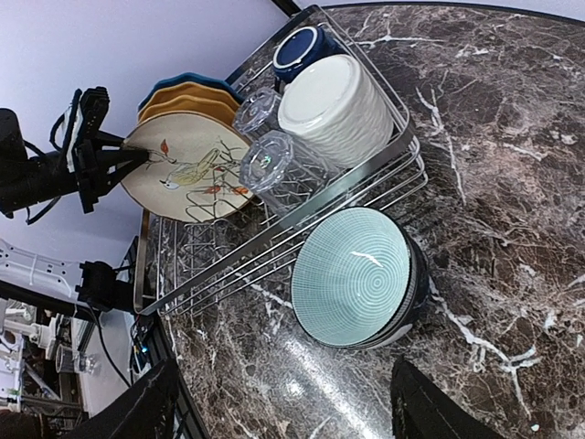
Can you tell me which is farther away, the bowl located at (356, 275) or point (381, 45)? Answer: Point (381, 45).
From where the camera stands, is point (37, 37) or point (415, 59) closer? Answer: Point (415, 59).
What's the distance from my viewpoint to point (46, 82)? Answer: Approx. 49.7 cm.
